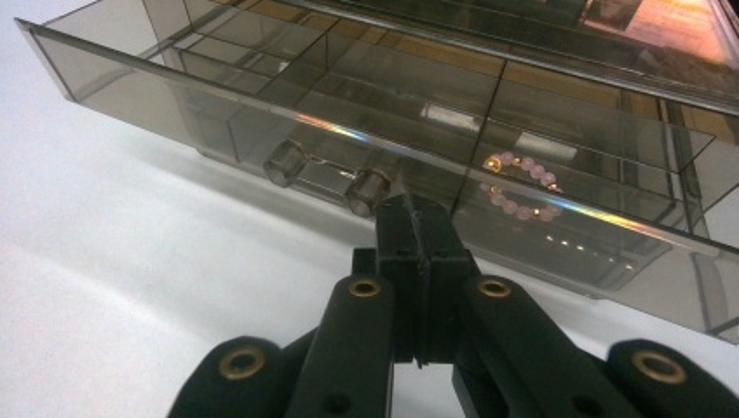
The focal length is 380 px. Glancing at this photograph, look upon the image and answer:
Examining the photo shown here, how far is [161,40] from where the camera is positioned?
175mm

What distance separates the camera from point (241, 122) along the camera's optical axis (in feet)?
0.39

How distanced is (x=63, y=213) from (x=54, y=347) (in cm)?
7.6

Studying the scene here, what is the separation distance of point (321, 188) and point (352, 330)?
76mm

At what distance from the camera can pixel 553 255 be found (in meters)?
0.10

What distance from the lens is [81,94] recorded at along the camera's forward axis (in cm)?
15.2

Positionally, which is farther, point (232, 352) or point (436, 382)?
point (436, 382)

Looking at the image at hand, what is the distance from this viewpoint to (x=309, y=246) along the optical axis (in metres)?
0.19

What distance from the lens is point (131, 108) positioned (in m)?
0.15

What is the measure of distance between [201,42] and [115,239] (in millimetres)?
108

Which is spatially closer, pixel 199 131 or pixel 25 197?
pixel 199 131

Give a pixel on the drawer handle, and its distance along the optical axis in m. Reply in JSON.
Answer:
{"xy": [326, 176], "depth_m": 0.123}

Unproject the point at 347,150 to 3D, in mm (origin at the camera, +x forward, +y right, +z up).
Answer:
(106, -6, 16)

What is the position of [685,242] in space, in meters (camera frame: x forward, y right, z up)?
(0.079, 0.067, -0.007)

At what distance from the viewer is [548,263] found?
0.323ft

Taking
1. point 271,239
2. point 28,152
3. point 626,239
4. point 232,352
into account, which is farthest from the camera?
point 28,152

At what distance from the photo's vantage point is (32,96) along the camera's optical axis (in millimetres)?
256
